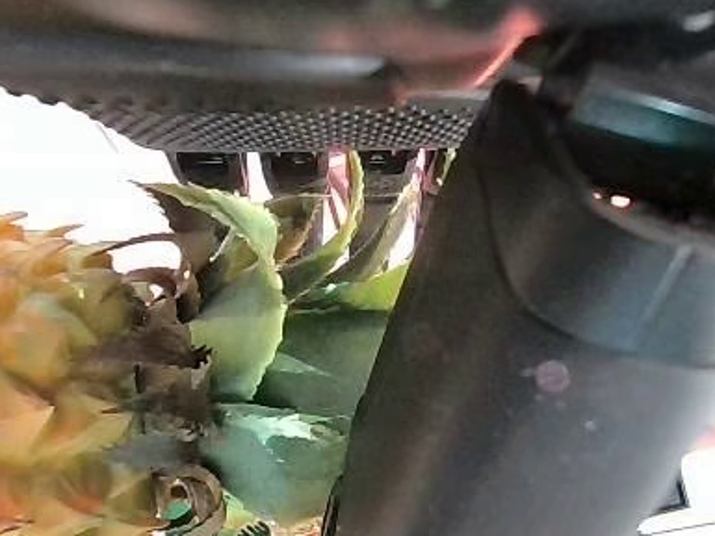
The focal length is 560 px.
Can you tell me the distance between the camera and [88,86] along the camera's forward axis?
0.200ft

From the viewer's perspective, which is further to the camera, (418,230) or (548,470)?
(418,230)

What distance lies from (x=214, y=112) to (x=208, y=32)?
0.052ft

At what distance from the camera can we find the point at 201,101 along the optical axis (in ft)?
0.211

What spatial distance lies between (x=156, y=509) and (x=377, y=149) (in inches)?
2.86

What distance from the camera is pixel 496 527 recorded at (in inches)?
2.55

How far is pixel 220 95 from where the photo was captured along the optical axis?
0.063 m

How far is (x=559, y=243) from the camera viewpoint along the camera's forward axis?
0.051 metres

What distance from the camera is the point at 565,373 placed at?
0.055m

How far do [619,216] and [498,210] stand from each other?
0.034 feet

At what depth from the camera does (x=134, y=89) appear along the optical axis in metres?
0.061

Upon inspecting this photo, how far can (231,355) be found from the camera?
99 millimetres

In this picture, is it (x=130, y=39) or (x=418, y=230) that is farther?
(x=418, y=230)

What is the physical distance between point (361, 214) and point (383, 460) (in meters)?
0.060

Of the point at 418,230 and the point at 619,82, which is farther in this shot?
the point at 418,230

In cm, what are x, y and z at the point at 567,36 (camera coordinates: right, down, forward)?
(1.8, -2.0, 5.2)

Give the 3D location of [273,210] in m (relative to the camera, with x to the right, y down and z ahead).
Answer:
(-0.017, -0.011, 0.115)

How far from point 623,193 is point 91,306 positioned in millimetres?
91

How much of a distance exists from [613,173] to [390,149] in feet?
0.141

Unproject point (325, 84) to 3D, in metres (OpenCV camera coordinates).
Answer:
(-0.004, -0.019, 0.062)

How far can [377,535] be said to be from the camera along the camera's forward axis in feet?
0.240
